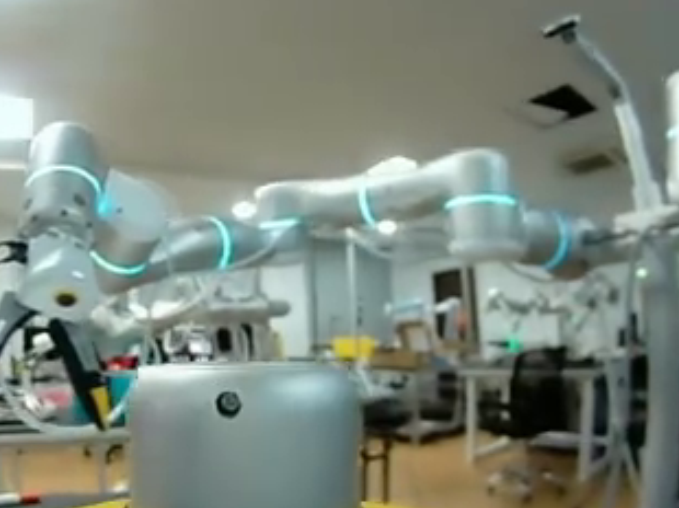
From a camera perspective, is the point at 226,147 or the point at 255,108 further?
the point at 226,147

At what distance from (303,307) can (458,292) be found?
7.366ft

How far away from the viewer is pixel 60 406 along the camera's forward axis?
55.39 inches

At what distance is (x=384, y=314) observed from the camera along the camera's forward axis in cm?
543.9

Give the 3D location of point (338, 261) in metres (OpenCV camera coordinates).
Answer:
(-0.011, 0.088, 5.378)

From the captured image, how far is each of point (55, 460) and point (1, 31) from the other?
3.064 metres

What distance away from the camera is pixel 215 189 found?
4.468 metres

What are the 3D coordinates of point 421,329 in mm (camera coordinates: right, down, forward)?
(819, 724, 4488)

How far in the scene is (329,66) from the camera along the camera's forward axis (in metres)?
2.694

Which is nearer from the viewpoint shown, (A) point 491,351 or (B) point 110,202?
(B) point 110,202

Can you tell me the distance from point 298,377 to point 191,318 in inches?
63.25

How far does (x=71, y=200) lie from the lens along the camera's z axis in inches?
17.79

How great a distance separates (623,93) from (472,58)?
1.878 meters

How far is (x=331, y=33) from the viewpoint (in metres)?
2.371

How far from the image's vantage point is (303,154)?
3948 millimetres

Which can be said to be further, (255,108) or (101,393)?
(255,108)

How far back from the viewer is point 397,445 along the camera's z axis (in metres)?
3.979

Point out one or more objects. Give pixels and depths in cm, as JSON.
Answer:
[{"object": "probe", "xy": [244, 445], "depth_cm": 7.4}]
